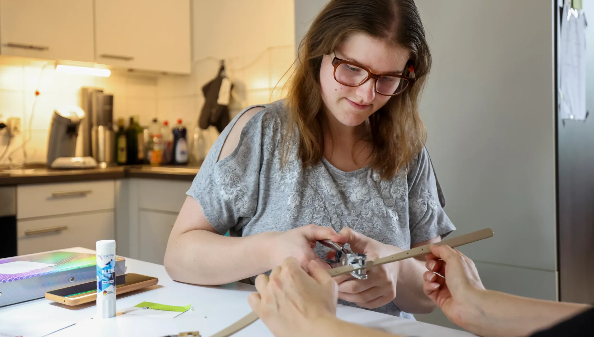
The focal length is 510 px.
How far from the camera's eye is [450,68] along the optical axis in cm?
173

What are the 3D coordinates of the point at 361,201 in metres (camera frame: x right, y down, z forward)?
(0.15, 0.08, 1.17)

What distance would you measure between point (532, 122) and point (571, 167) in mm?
225

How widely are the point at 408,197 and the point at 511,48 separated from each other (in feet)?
2.29

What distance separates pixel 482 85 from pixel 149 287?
121 cm

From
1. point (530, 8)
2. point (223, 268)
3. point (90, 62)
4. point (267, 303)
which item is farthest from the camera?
point (90, 62)

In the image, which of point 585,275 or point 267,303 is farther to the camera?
point 585,275

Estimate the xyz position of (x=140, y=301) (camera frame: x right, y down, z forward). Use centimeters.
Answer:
(-28, 24, 93)

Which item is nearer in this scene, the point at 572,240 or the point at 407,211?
the point at 407,211

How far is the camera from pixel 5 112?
2.70 m

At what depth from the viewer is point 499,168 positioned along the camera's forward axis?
1636mm

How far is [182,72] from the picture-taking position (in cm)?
317

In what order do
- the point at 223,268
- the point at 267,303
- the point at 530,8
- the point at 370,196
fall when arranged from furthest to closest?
the point at 530,8
the point at 370,196
the point at 223,268
the point at 267,303

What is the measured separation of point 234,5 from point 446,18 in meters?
1.60

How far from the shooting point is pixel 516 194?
1.60 m

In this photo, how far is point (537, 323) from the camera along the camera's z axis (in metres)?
0.71

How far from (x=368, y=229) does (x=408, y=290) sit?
0.16 m

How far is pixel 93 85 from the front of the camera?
3.07 meters

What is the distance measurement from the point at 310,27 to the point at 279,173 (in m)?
0.34

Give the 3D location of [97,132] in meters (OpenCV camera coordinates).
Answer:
(-1.15, -0.21, 2.96)

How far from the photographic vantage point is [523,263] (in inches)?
63.0

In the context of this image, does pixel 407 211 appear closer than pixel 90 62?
Yes

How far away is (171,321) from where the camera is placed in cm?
82
